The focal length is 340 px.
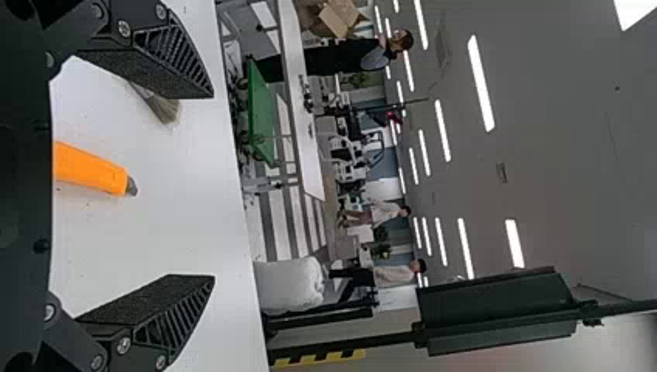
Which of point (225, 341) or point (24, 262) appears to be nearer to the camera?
point (24, 262)

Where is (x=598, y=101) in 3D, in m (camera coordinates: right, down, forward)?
(1.879, -0.589, 2.363)

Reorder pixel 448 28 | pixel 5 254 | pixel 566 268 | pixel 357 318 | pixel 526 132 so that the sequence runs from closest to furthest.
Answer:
pixel 5 254, pixel 357 318, pixel 566 268, pixel 526 132, pixel 448 28

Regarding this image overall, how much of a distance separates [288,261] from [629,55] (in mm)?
2617

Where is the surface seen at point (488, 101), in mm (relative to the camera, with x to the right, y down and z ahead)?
(1954, -1047, 4223)

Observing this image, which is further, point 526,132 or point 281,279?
point 526,132

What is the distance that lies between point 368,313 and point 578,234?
196.3 centimetres

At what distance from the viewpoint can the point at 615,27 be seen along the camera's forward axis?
6.982 feet

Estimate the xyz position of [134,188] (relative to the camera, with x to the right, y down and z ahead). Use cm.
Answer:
(-22.2, 0.4, 37.2)

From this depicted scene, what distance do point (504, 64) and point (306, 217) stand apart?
3.225 m

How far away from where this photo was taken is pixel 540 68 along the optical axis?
9.977ft

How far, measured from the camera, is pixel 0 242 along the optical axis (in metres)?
0.081

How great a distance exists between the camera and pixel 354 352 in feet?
7.741

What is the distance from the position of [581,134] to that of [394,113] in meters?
4.722

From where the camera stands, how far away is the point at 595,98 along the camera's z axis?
2.382 m

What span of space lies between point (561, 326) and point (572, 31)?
2.198 metres

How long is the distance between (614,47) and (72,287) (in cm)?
293.7

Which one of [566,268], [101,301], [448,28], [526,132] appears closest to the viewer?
[101,301]

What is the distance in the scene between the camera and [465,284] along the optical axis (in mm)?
1732

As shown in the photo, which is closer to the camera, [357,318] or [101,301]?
[101,301]

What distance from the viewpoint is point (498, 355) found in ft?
7.298

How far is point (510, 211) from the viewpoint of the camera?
414.5 cm

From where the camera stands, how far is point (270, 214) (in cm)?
338.5
